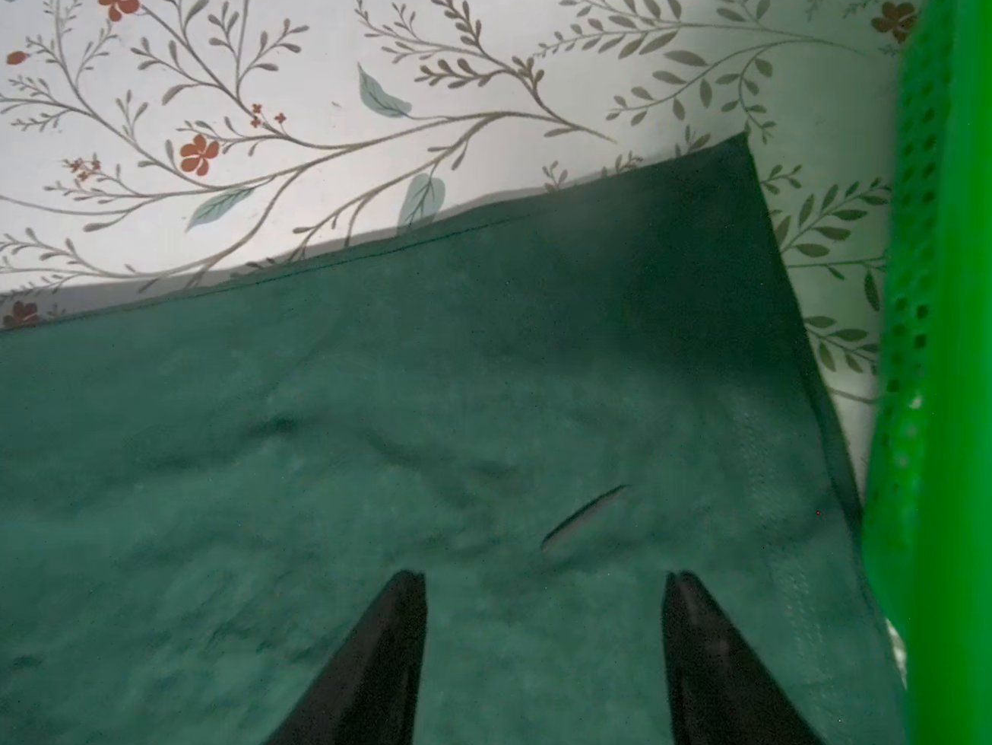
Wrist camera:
Which way — left or right — should the gripper slide to avoid the bright green basket near <974, 340>?
Options: right | left
Answer: left
Would the gripper need to travel left to come in line with the dark green tee near <143, 492>, which stays still?
Options: Yes | No
Answer: Yes
hey, quick one: if someone slid the bright green basket near <974, 340> over to the dark green tee near <143, 492>, would it be getting closer to the camera or farther from it?
Options: closer | farther
Answer: farther
For moving the dark green tee near <143, 492> to the bright green basket near <974, 340>, state the direction in the image: up or down.
Options: up | down
Answer: up
